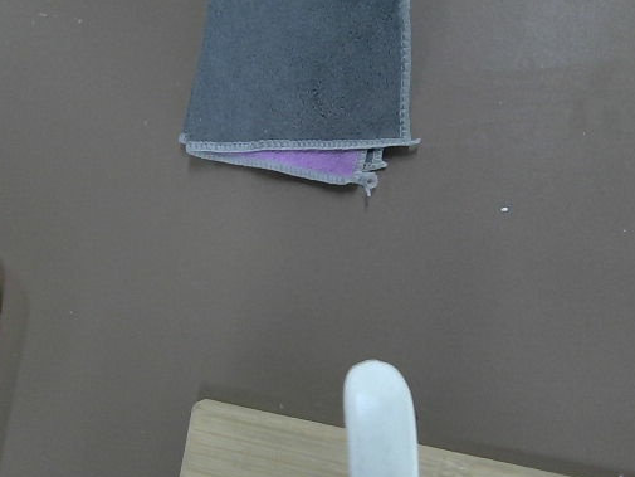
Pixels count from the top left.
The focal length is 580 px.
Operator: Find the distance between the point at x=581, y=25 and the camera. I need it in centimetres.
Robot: 31.9 cm.
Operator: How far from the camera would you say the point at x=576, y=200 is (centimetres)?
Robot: 30.9 cm.
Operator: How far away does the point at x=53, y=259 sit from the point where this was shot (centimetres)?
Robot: 36.7 cm.
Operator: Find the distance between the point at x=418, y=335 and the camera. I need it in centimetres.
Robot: 31.8 cm.
